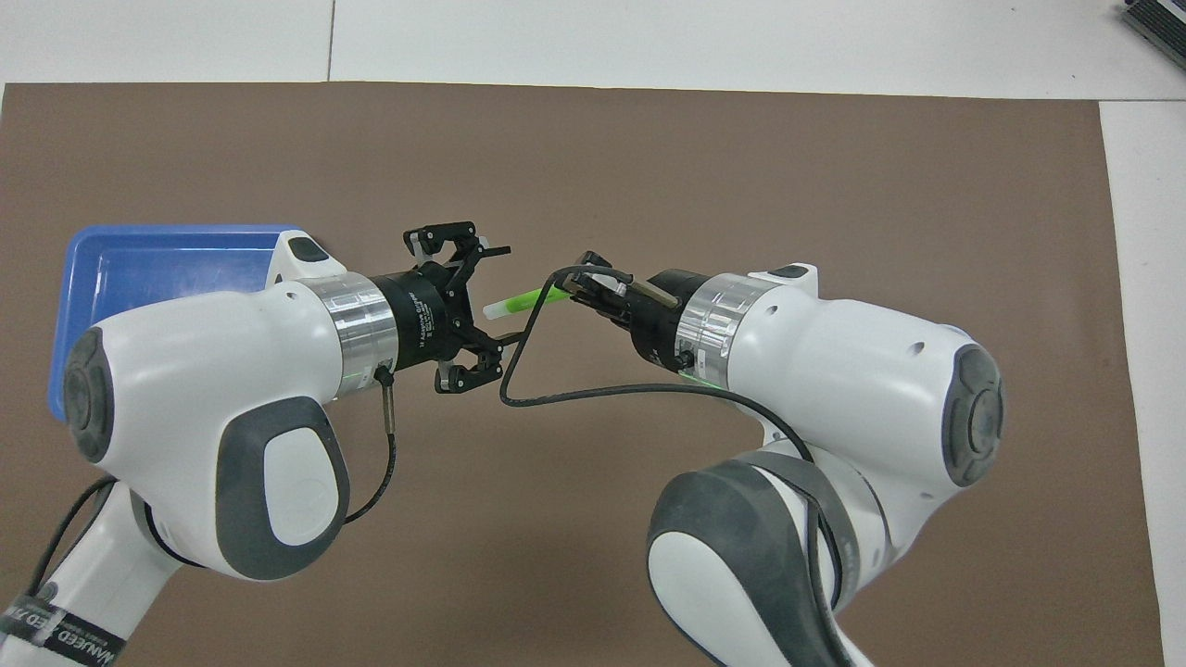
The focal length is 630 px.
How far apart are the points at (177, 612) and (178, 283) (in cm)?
43.6
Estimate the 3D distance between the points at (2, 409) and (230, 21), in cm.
62.7
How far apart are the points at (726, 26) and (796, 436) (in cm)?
78.6
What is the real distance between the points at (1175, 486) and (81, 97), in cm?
163.4
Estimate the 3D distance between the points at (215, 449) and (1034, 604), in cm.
96.8
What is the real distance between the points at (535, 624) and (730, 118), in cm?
75.6
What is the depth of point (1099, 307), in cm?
89.3
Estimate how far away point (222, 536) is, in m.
0.359
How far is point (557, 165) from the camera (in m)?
0.920
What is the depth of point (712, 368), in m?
0.405
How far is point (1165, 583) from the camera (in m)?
0.847
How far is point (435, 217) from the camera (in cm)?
90.2
